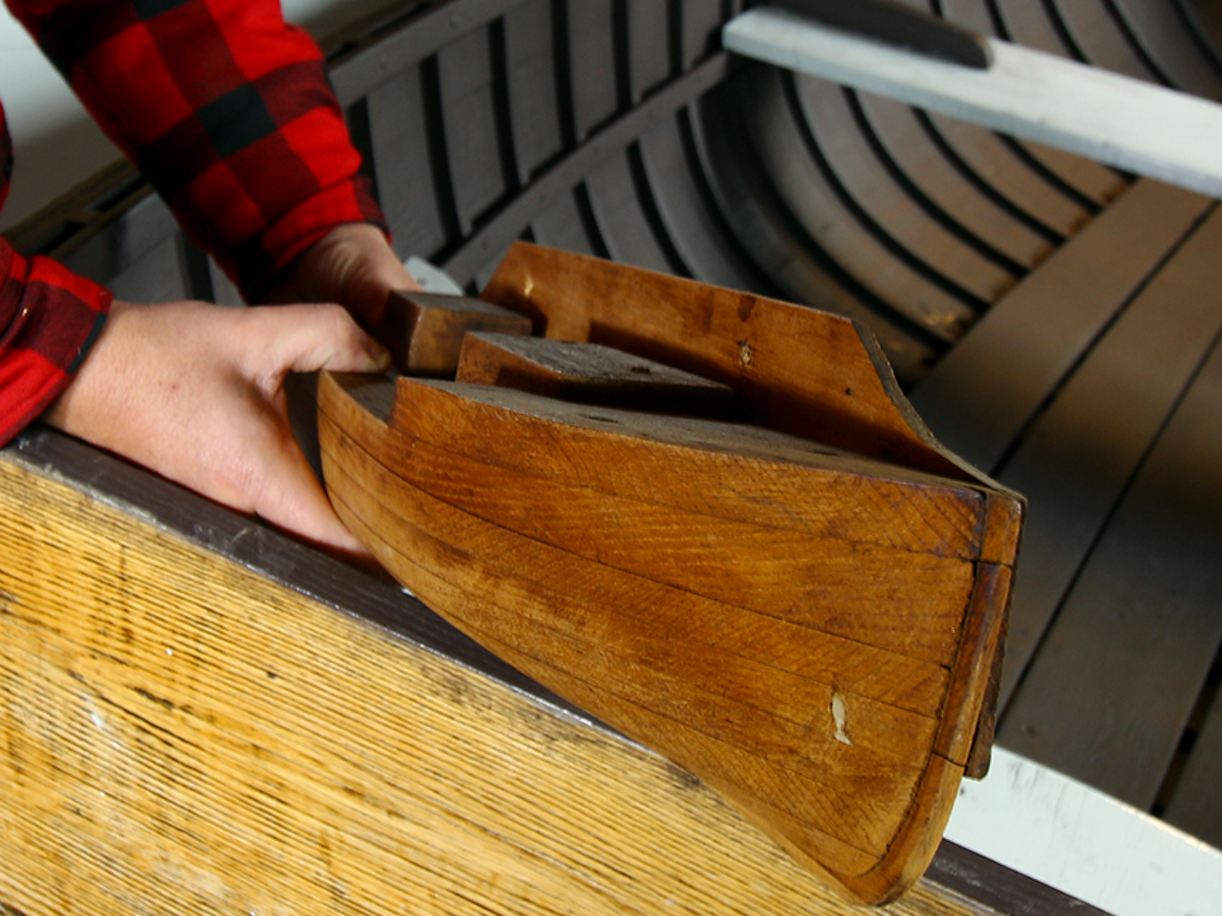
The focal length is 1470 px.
Operator: Tell me how wide the wooden half hull model is.
Robot: approx. 18.5 centimeters
Operator: Estimate the camera's range to the wooden half hull model.
Robot: approx. 56.3 centimeters
